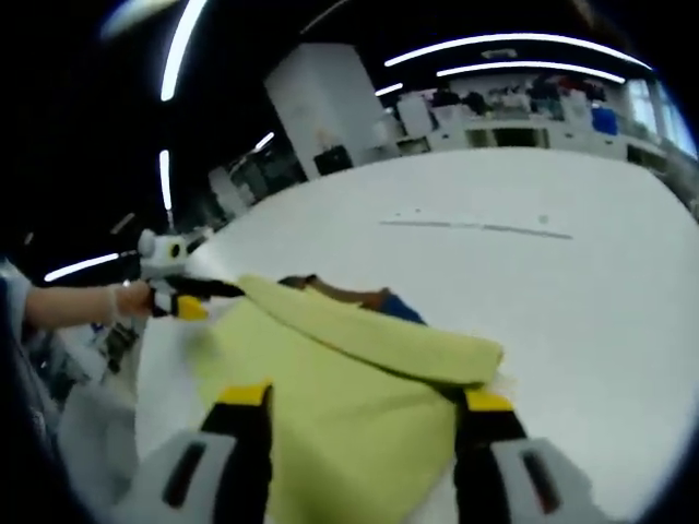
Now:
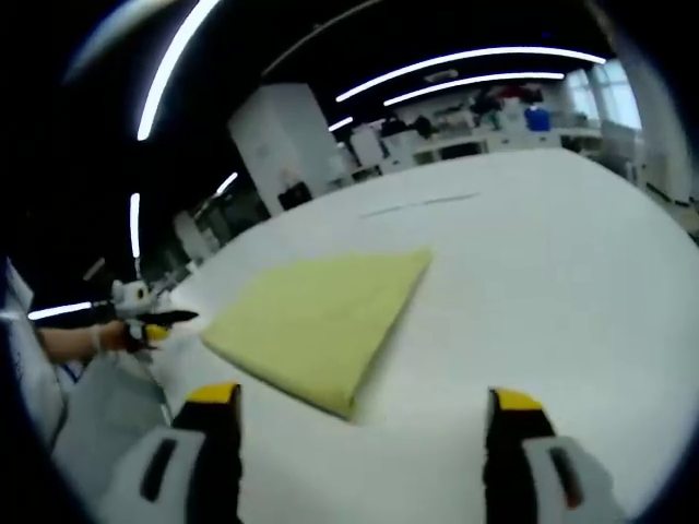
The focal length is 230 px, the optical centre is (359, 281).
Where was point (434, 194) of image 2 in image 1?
[504, 210]
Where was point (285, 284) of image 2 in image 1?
[246, 345]
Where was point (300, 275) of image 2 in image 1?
[266, 338]
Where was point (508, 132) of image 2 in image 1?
[572, 126]
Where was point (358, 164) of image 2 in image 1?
[404, 133]
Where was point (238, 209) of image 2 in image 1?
[275, 166]
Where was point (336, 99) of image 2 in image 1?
[385, 64]
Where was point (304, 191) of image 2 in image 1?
[343, 156]
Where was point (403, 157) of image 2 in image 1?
[454, 132]
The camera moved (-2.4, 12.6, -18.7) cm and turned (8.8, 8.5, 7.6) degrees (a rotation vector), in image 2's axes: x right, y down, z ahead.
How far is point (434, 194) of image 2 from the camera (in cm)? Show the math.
Match in image 1: (504, 210)
Lens distortion: too large to triangulate
Depth by eye ≈ 50.4 cm
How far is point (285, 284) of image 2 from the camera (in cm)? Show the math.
Match in image 1: (246, 345)
Lens distortion: too large to triangulate
Depth by eye ≈ 39.5 cm
